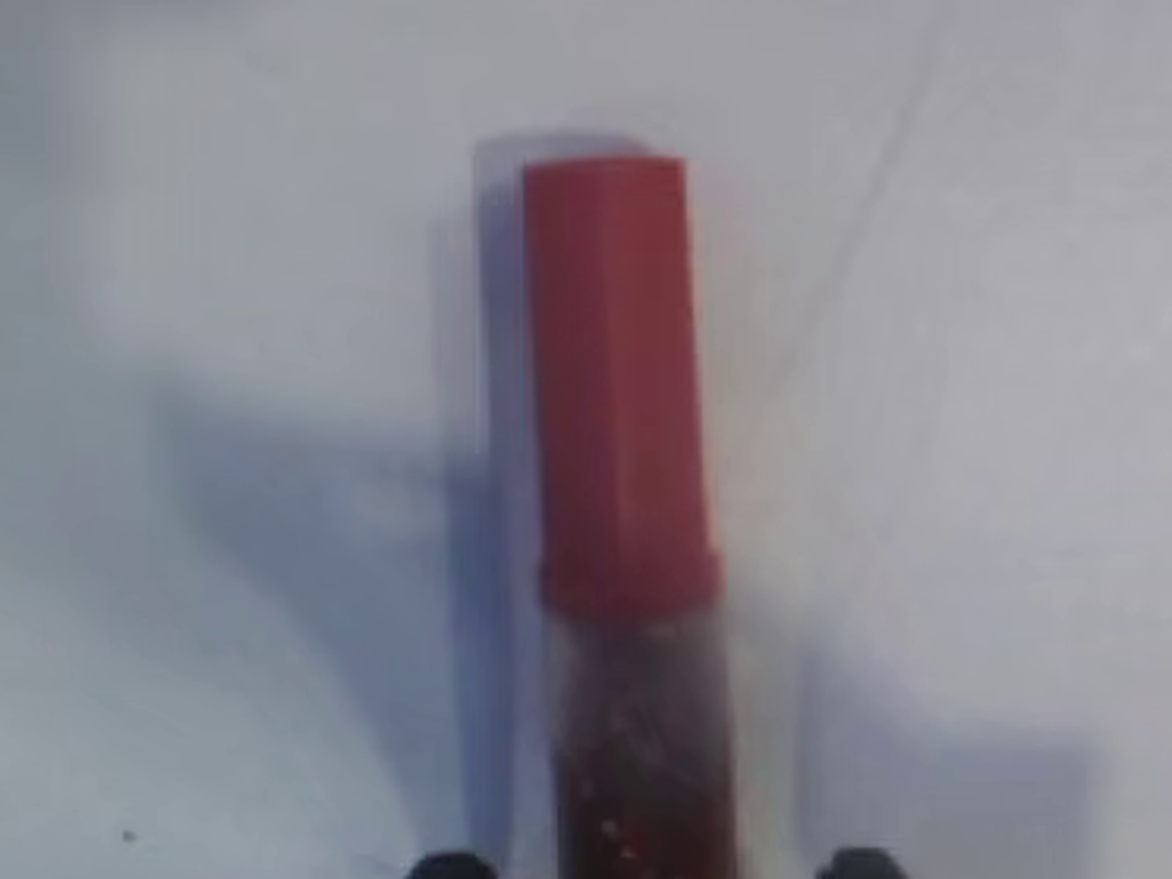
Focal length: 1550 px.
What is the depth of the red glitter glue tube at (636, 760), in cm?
11.6
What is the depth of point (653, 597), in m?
0.112
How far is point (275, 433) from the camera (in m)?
0.119
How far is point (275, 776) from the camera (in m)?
0.127
